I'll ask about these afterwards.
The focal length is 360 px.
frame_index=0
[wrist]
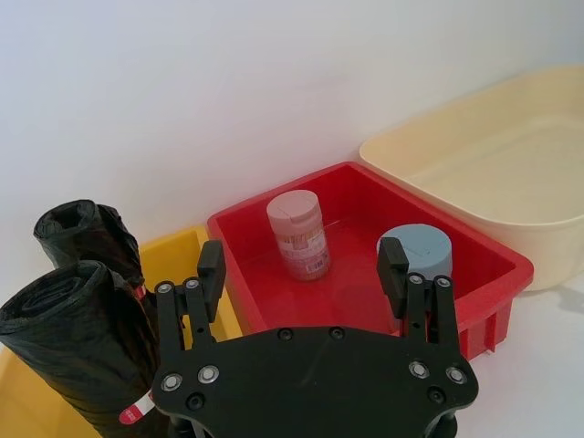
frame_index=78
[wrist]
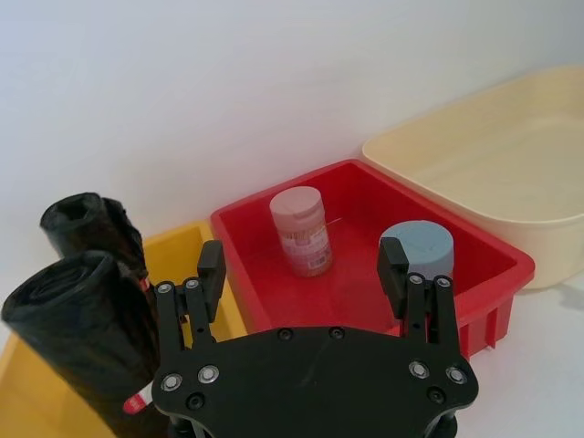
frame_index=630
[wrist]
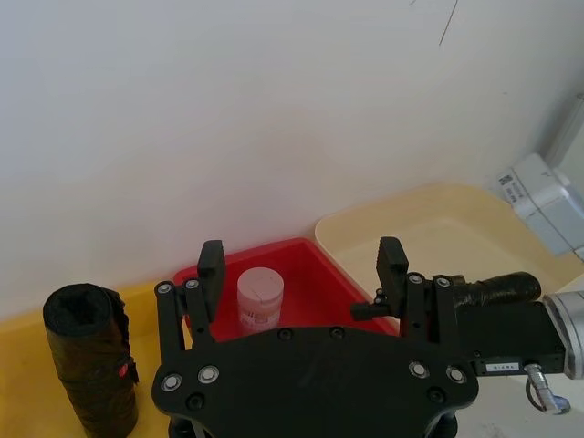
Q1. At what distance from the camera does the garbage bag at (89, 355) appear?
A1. 9.6 inches

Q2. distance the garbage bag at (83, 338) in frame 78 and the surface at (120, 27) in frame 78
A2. 10.2 inches

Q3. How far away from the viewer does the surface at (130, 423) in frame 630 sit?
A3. 12.9 inches

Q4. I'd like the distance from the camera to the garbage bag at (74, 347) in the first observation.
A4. 6.0 inches

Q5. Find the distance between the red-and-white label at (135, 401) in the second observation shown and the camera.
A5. 7.1 inches

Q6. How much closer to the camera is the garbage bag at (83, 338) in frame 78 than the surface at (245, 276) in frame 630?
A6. 9.6 inches

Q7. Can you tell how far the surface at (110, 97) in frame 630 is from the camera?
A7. 11.1 inches

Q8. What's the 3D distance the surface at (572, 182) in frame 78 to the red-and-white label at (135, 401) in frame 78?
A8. 19.8 inches

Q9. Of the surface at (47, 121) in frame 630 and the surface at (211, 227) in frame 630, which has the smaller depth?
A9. The surface at (47, 121) in frame 630

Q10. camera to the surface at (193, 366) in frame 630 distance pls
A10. 4.2 inches

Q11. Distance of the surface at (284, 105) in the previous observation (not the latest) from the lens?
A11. 15.4 inches

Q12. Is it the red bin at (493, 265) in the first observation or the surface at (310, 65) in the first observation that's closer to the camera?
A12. The red bin at (493, 265) in the first observation

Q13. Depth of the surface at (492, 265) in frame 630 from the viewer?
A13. 24.2 inches

